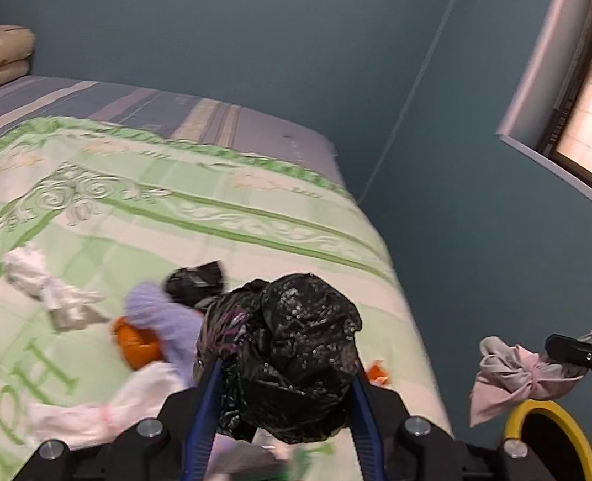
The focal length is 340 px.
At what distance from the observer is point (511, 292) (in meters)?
0.723

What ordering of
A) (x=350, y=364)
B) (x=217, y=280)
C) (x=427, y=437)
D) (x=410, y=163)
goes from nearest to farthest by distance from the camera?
(x=427, y=437) < (x=350, y=364) < (x=217, y=280) < (x=410, y=163)

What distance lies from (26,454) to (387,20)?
6.201 ft

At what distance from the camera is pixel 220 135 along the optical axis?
43.22 inches

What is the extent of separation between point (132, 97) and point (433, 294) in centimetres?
143.5

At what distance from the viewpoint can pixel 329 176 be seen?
1.084 meters

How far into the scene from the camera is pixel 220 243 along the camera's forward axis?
0.521 meters

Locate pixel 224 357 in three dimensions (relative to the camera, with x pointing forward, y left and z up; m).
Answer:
(0.102, 0.023, -0.037)

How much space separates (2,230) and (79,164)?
256 mm

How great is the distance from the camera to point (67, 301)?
29.7cm

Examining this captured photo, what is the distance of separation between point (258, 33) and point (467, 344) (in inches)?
61.41

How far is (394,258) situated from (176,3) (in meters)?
1.590

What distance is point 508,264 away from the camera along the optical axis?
76.1 cm

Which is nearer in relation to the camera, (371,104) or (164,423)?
(164,423)

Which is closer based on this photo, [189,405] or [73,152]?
[189,405]

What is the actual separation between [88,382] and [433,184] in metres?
1.271

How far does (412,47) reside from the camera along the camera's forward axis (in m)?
1.458

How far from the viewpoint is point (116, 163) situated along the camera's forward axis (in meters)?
0.631

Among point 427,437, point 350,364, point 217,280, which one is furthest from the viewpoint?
point 217,280

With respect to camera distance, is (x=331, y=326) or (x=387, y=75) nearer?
(x=331, y=326)

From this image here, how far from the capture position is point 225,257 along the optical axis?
1.629 feet

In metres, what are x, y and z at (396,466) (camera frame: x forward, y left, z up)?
(0.060, -0.023, -0.049)

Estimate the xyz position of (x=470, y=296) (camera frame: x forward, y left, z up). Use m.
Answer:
(0.873, -0.502, -0.149)
